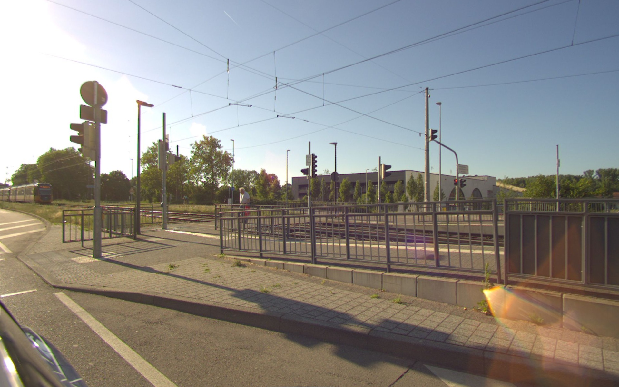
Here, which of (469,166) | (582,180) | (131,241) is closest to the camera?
(131,241)

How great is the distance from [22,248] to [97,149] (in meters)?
4.69

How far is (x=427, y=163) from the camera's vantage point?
31.0 m

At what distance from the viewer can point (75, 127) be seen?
7.13 metres

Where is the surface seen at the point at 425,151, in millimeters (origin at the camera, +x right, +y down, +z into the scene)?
(11623, -3864, 31041)

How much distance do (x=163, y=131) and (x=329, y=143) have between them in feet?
32.0

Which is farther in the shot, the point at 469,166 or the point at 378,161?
the point at 469,166

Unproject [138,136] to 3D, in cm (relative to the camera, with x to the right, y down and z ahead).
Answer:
(-584, -190, 1132)

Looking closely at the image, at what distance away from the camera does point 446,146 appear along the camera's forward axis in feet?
83.3

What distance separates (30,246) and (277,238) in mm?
6941

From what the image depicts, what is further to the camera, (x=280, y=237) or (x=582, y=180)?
(x=582, y=180)

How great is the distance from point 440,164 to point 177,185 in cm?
4911

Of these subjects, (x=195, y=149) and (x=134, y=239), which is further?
(x=195, y=149)

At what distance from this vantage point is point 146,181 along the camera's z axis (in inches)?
2659

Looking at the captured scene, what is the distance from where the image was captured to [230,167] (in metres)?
55.1

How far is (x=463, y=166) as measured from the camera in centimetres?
2790

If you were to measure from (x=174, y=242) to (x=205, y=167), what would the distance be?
44.1 meters

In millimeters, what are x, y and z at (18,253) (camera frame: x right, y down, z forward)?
(-7508, 1563, 8432)

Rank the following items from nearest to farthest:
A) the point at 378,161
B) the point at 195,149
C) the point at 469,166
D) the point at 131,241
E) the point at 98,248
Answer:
the point at 98,248
the point at 131,241
the point at 378,161
the point at 469,166
the point at 195,149

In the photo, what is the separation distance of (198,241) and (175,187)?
218 ft

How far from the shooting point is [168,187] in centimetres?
7080

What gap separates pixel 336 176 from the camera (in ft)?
64.6

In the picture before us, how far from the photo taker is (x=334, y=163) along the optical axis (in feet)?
64.1
